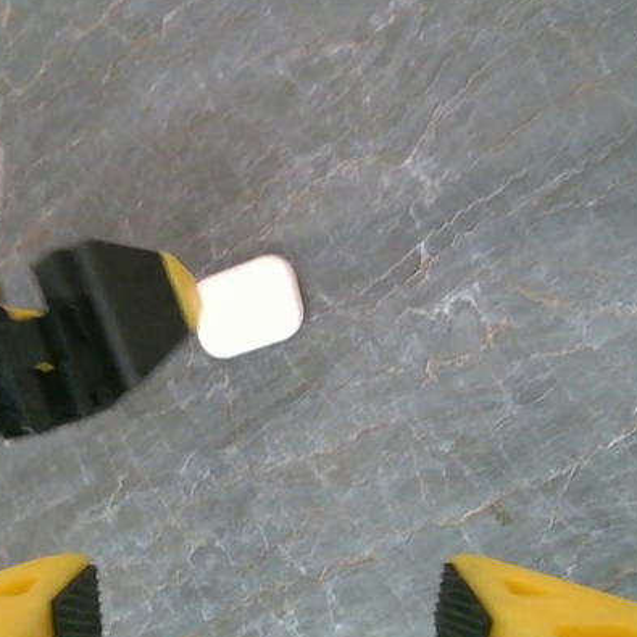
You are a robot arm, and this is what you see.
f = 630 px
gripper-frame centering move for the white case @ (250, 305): left: 0.3 in, down: 1.9 in
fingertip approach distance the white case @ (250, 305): 8.9 in
